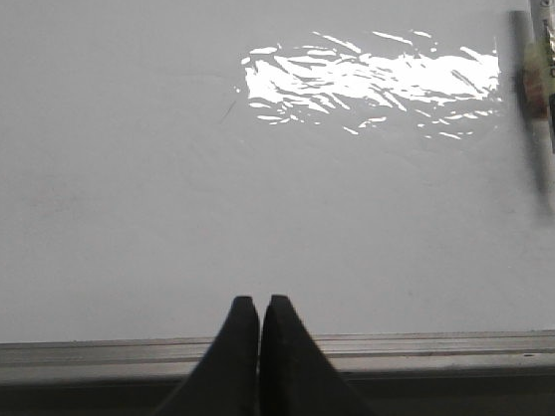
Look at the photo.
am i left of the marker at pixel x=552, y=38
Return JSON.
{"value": true}
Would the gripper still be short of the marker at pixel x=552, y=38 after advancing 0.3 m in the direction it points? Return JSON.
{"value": false}
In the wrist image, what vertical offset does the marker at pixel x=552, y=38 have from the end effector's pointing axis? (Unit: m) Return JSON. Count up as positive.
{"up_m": 0.055}
